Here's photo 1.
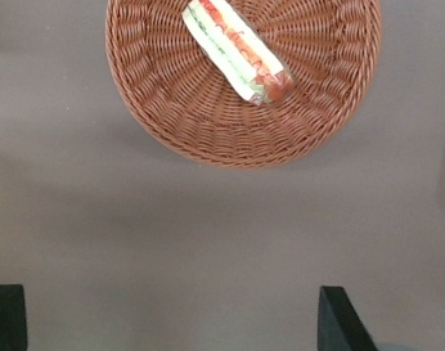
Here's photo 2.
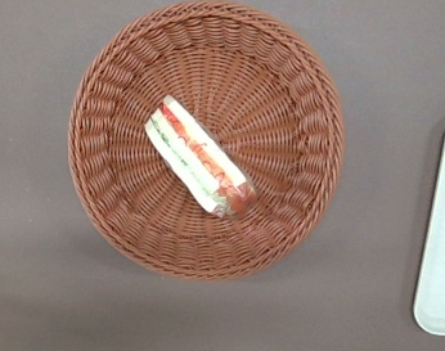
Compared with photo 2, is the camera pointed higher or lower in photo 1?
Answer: lower
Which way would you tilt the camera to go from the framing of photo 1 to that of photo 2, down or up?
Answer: up
